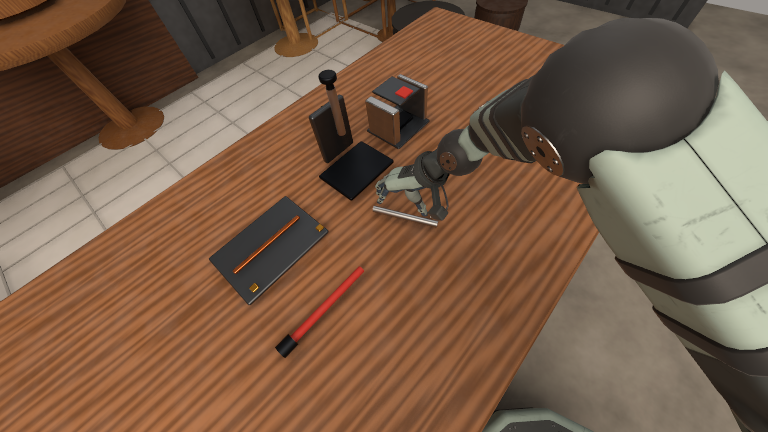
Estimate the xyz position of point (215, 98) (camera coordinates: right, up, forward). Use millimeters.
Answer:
(-1308, 912, 2315)

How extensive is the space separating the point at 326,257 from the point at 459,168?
0.350m

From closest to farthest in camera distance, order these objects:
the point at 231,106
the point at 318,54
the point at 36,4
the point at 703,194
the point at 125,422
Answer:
the point at 703,194 → the point at 125,422 → the point at 36,4 → the point at 231,106 → the point at 318,54

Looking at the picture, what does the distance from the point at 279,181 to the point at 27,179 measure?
2490 millimetres

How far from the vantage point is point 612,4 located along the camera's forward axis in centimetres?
254.0

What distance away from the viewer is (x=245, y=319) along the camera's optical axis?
0.583 metres

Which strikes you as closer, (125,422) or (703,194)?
(703,194)

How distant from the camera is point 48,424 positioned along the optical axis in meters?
0.512

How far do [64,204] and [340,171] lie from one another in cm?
215.1

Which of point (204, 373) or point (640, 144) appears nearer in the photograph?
point (640, 144)

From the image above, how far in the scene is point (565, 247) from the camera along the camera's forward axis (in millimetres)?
612

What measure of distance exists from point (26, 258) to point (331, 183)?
2.074 m

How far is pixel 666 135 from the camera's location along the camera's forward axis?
14.4cm

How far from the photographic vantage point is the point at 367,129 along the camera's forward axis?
839mm

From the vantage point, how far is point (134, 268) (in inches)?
26.16

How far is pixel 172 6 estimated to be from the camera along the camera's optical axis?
221.8 centimetres

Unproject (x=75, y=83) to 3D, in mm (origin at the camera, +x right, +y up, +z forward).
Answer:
(-1912, 821, 1847)

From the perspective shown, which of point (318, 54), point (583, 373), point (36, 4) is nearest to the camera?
point (583, 373)

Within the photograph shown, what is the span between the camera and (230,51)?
8.789ft

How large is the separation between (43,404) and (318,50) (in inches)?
106.51

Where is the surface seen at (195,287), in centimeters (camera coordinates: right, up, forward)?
(-39.7, -15.1, 62.8)

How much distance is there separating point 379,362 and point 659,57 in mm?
527
